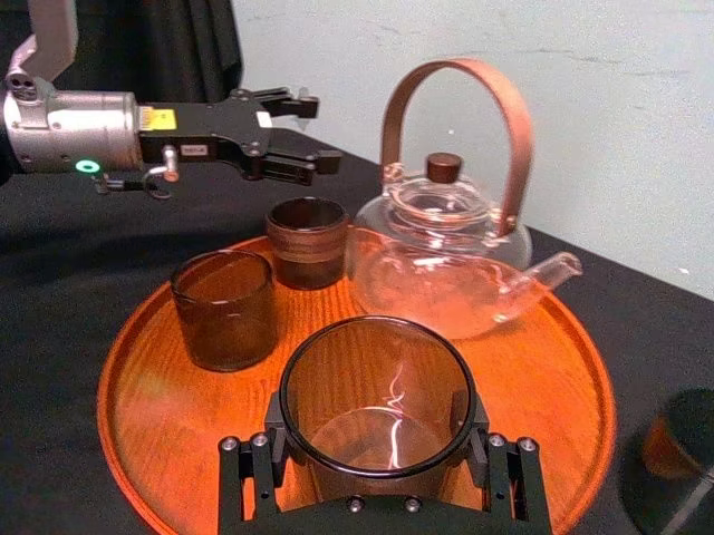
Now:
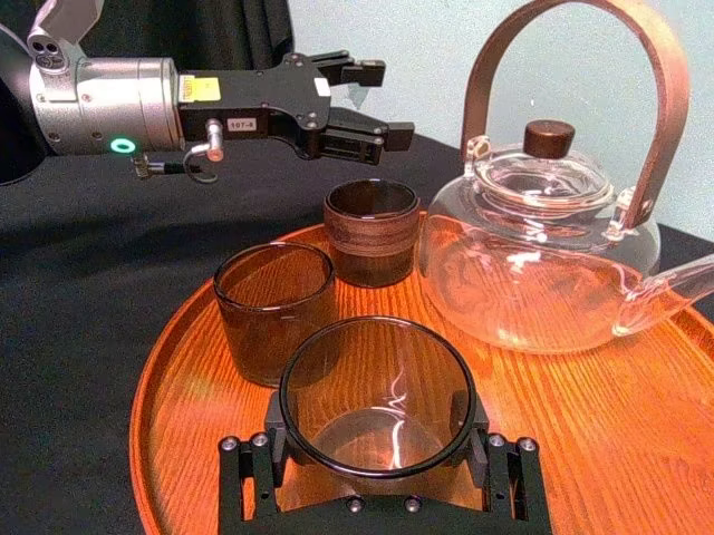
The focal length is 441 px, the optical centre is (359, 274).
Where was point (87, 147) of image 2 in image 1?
[54, 167]
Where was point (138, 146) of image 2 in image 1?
[102, 167]
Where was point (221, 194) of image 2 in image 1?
[174, 209]
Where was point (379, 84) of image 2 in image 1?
[314, 116]
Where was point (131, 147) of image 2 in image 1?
[94, 168]
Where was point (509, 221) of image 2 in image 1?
[416, 233]
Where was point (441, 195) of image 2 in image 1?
[364, 212]
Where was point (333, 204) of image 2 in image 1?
[274, 218]
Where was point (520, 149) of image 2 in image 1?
[424, 175]
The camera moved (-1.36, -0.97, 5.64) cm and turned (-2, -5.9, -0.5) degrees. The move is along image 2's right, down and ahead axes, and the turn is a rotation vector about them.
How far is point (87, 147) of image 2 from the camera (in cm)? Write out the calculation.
In image 1: (54, 167)
Lens distortion: small
Corrected for the turn = (54, 167) rotated by (2, 5.9, 0.5) degrees = (116, 155)
Disparity in x = 116 - 87 = 29 px
Pixels from centre = 116 - 359 = -243 px
Depth = (focal length × move right - pixels from centre × move ahead) / disparity = (441 × (-1.36) - (-243) × 5.64) / 29 = (-599.76 - (-1370.52)) / 29 = 770.76 / 29 = 26.6 cm
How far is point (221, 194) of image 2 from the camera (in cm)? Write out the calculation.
In image 1: (174, 209)
Lens distortion: small
Corrected for the turn = (174, 209) rotated by (2, 5.9, 0.5) degrees = (225, 194)
Disparity in x = 225 - 221 = 4 px, too small to triangulate
Depth ≈ 49.9 cm
